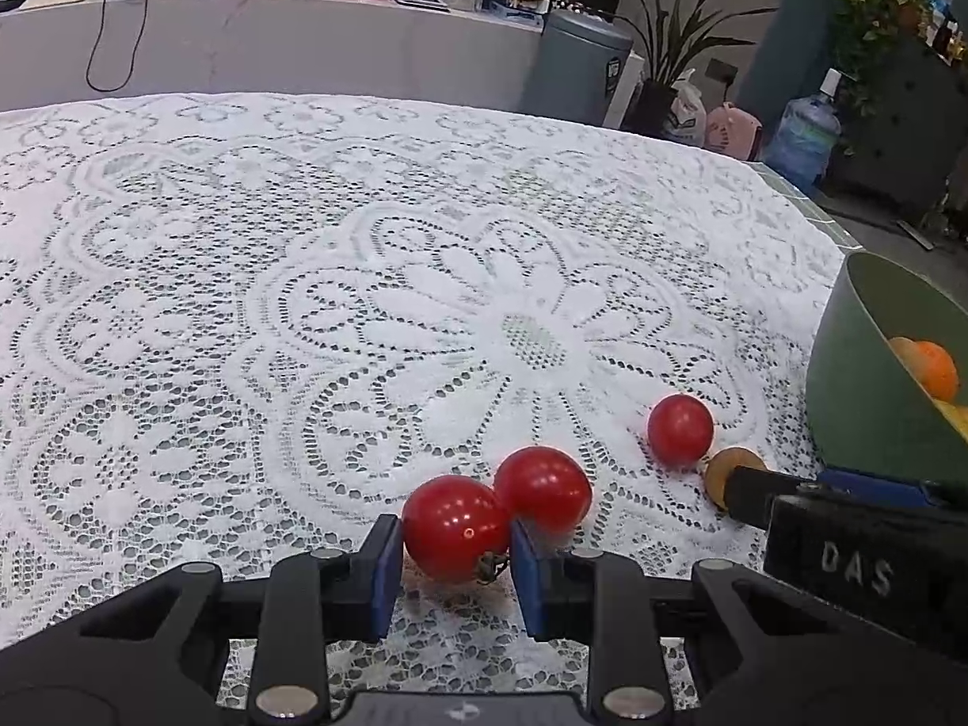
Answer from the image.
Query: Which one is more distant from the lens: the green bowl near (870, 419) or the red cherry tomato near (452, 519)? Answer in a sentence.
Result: Of the green bowl near (870, 419) and the red cherry tomato near (452, 519), the one farther from the camera is the green bowl.
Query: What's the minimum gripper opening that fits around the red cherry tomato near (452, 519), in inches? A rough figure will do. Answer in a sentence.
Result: Side to side, the width of the red cherry tomato near (452, 519) is about 1 in.
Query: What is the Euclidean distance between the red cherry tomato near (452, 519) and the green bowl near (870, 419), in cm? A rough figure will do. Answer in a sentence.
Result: Measured point to point, the red cherry tomato near (452, 519) and the green bowl near (870, 419) are 19 cm apart.
